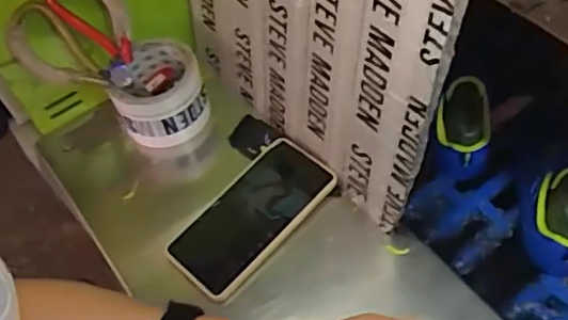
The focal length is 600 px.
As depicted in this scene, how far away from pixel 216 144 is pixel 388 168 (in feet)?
0.83

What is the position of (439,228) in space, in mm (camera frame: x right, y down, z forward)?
(156, 69, 602)

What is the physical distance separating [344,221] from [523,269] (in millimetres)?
179

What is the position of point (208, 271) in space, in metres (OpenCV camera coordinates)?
(-0.068, 0.101, 0.544)

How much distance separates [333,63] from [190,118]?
0.20 m

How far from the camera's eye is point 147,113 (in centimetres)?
61.3

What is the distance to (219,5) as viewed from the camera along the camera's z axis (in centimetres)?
63.4

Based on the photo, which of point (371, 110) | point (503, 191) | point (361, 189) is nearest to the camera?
point (371, 110)

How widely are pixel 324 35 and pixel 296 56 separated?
6.3cm

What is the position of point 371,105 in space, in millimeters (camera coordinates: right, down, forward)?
(71, -45, 489)

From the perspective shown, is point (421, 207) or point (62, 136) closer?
point (421, 207)

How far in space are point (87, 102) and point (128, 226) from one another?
273 mm

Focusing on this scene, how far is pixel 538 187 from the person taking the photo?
0.56 meters

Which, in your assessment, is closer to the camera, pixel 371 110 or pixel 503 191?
pixel 371 110

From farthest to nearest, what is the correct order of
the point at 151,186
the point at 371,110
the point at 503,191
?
the point at 151,186
the point at 503,191
the point at 371,110

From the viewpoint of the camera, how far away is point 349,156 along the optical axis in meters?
0.56

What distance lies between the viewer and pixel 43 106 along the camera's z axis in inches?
26.35

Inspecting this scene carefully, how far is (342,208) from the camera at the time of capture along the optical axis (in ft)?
1.97

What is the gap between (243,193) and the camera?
586mm

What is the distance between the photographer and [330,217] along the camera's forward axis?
1.968ft

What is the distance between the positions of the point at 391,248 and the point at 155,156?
0.28 metres

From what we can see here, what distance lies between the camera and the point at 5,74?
0.61 m
